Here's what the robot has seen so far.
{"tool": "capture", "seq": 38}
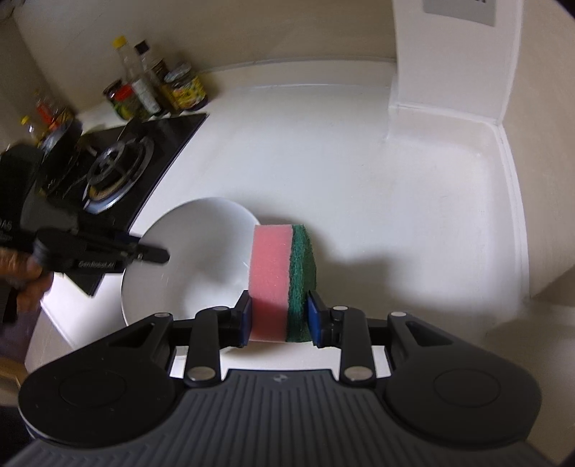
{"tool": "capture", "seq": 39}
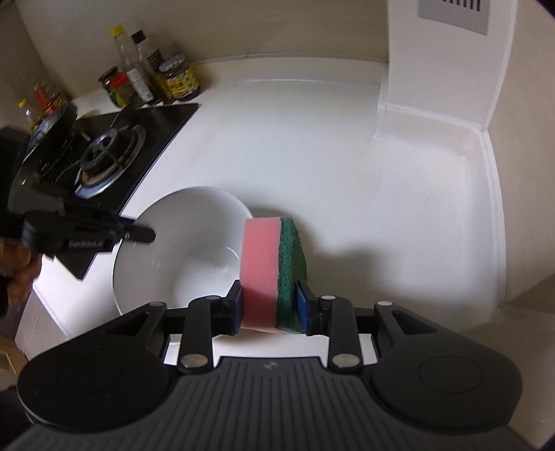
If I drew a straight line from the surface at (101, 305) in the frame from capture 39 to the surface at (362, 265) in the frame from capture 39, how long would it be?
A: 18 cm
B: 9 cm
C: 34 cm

C

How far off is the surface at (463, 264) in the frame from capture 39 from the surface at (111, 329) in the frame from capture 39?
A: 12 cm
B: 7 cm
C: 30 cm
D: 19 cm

C

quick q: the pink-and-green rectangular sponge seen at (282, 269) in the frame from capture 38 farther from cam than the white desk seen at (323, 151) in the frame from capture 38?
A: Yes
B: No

B

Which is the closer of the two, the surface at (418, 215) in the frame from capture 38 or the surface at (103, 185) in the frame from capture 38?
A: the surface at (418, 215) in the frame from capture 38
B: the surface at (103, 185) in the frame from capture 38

A

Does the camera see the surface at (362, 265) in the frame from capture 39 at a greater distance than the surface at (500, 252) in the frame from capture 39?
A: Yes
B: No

A

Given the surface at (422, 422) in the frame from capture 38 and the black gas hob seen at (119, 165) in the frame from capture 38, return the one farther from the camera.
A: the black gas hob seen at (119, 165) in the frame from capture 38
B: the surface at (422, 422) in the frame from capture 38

A

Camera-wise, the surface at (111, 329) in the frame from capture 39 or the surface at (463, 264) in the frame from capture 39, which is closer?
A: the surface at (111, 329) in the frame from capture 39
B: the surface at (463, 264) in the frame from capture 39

A

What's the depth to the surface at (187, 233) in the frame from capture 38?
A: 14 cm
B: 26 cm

B

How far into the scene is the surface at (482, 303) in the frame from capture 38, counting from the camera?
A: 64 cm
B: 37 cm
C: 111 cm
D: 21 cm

D

